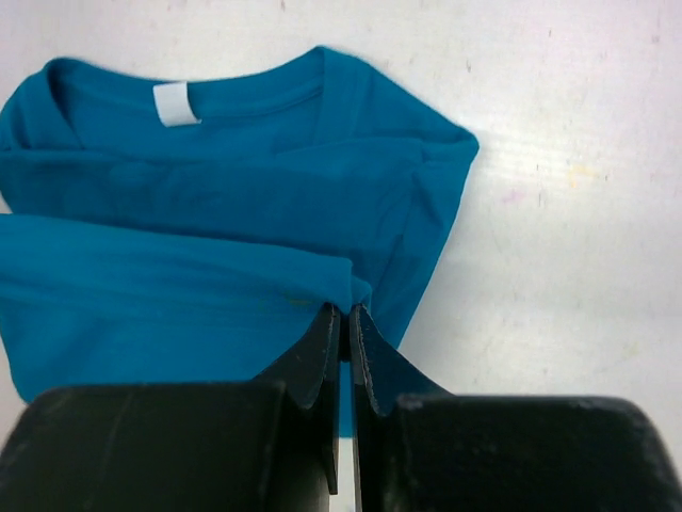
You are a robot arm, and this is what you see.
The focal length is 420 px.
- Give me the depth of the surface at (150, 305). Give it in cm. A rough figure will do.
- about 23 cm
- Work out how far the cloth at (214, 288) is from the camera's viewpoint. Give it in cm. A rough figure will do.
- about 21 cm
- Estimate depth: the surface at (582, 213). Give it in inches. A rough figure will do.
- about 9 in
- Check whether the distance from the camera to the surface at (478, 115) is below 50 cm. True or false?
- true
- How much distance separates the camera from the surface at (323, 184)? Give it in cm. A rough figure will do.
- about 23 cm
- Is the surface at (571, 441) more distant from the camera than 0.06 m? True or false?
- false
